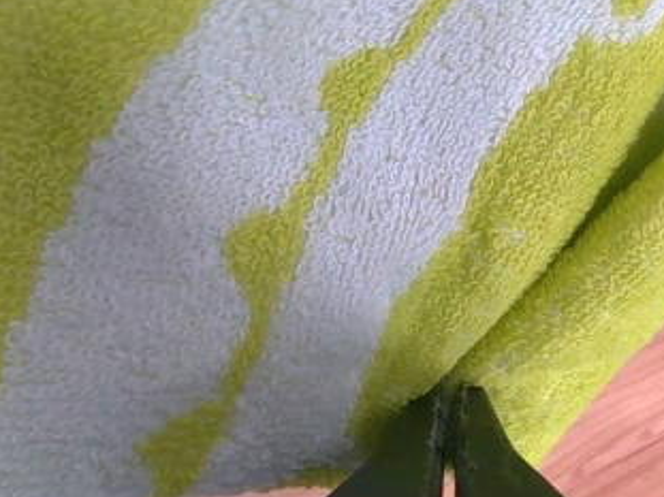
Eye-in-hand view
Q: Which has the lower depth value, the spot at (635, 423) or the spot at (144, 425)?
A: The spot at (144, 425) sits closer.
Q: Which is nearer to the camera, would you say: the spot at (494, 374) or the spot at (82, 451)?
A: Looks like the spot at (82, 451).
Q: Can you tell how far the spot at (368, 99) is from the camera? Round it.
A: Roughly 10 cm.
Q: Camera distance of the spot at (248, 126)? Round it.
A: Close to 10 cm.
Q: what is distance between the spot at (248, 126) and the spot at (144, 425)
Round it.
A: Around 4 cm, point to point.
